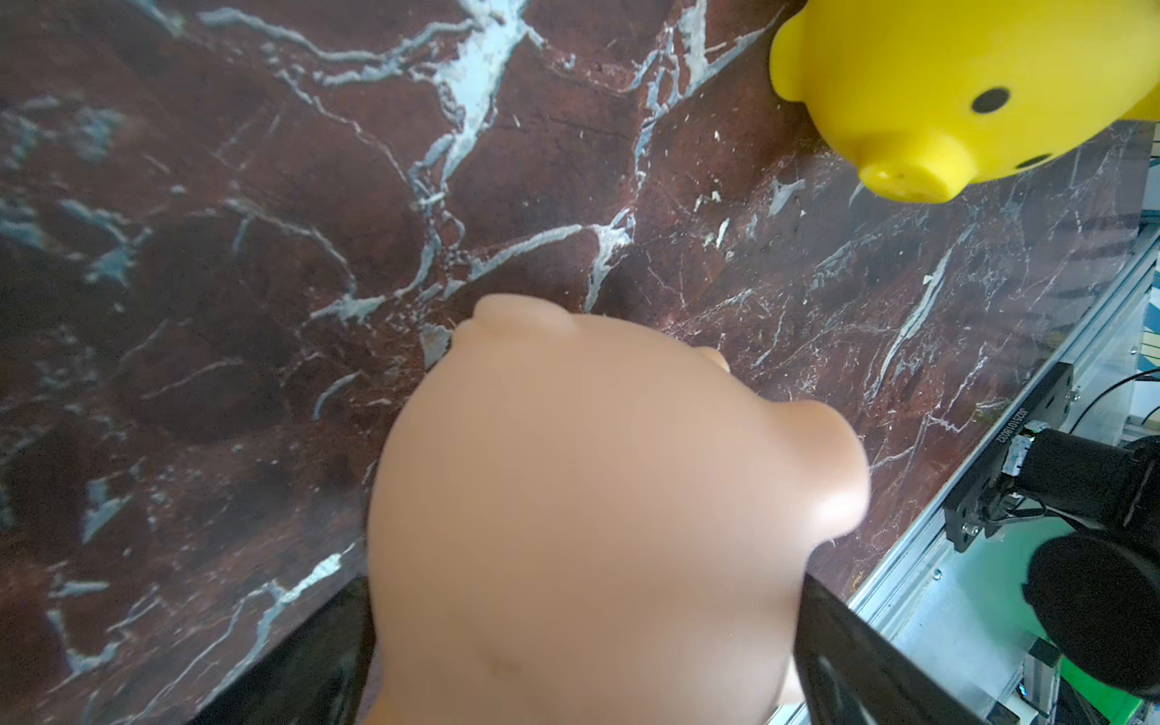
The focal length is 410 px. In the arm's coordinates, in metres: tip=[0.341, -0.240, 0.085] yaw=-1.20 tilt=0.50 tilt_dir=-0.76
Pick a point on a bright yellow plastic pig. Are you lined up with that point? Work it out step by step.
Bright yellow plastic pig: pixel (948, 92)
Going straight down, the gripper lands at: (498, 460)
Offset right in the image ≈ 0.120 m
Offset up in the image ≈ 0.113 m
Image right, in the arm's axes = (cos(yaw), sin(yaw)) = (cos(-1.20), sin(-1.20)) = (0.362, -0.932)
Image up, in the arm's axes = (-sin(yaw), cos(yaw)) = (0.932, 0.362)
Move = offset right × image right + offset up × image up = 0.120 × (0.362, -0.932) + 0.113 × (0.932, 0.362) = (0.149, -0.071) m
Target = tip + move = (0.341, -0.240) + (0.149, -0.071) = (0.490, -0.311) m
Length of the move = √(0.149² + (-0.071)²) = 0.165 m
Lined up (within 0.02 m)? 0.165 ≥ 0.02, so no
